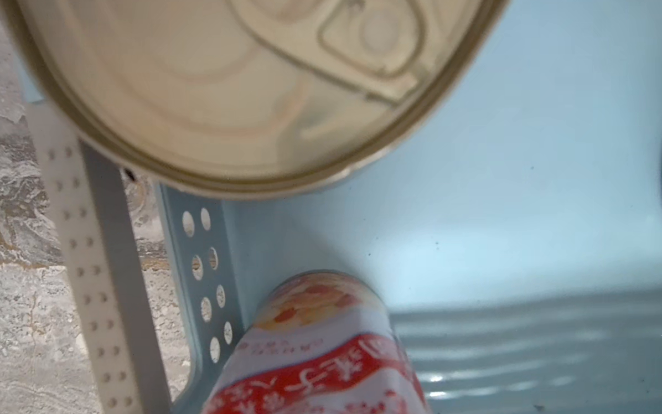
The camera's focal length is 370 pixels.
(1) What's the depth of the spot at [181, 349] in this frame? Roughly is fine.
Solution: ~7 inches.
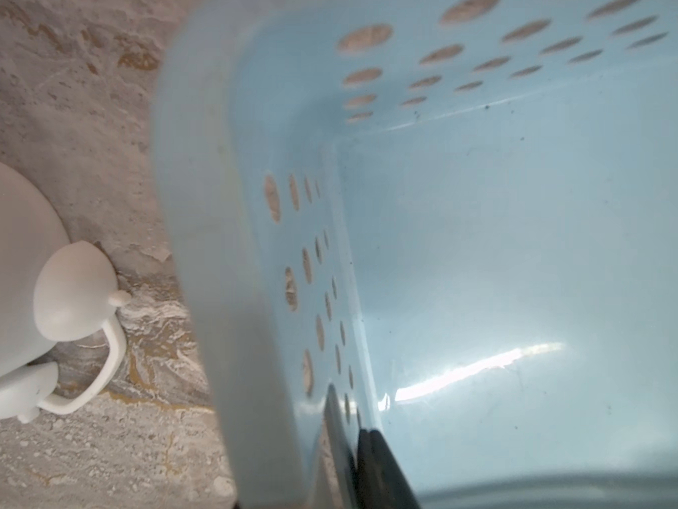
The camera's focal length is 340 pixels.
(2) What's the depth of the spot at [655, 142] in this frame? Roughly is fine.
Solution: ~5 inches.
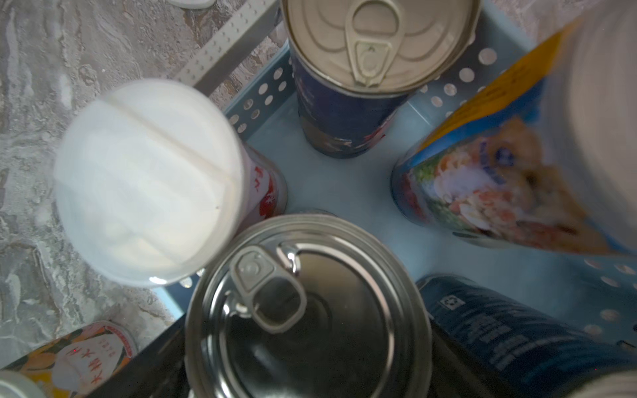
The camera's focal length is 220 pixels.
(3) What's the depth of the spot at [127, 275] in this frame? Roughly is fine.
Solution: ~3 inches.
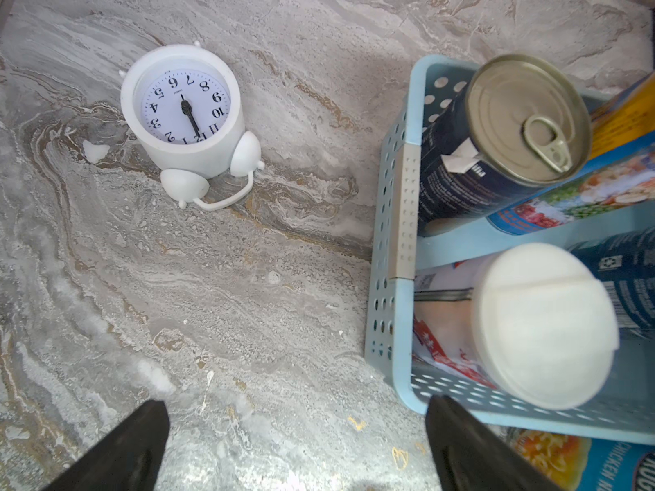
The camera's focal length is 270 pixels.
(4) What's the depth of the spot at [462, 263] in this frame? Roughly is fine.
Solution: ~6 inches.
